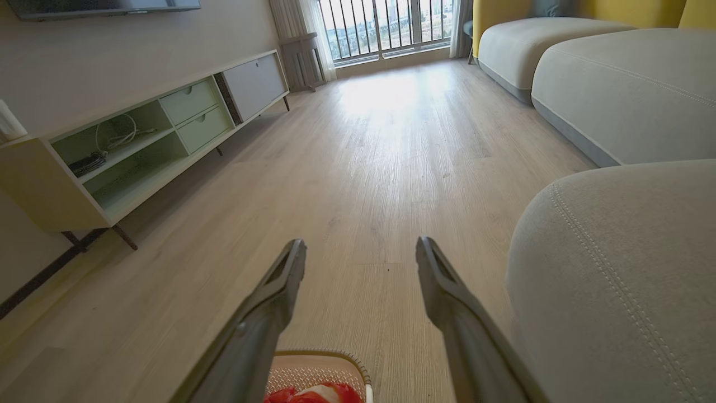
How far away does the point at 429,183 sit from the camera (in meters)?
1.12

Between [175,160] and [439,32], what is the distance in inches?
131.98

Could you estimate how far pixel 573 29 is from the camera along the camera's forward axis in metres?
1.35

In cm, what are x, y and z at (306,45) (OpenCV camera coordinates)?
(-59.0, -180.7, 319.5)

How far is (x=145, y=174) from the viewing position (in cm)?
136.6

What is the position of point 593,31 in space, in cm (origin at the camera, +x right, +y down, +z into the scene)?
(114.2, -81.7, 127.5)

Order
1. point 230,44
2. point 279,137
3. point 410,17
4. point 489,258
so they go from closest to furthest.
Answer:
point 489,258, point 279,137, point 230,44, point 410,17

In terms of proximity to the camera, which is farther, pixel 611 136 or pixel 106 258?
pixel 106 258

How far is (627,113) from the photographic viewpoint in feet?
2.47

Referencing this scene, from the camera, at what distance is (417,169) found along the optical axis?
1.23 meters

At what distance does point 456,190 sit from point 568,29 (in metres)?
1.14

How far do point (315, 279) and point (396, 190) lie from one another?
504 millimetres

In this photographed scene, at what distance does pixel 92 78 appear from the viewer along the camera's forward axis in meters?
1.30

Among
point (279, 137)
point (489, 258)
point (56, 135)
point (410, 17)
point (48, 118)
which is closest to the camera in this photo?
point (489, 258)

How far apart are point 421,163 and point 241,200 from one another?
882 mm

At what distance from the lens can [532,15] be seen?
211.8 cm

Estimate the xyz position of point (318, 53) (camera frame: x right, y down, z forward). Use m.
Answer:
(-0.475, -1.796, 3.351)

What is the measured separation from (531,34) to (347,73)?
2425 millimetres

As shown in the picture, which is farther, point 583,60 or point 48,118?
point 48,118

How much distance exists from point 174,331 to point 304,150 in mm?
1188

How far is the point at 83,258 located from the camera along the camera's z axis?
1.21 meters

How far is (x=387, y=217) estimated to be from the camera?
996 millimetres

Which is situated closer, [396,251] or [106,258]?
[396,251]
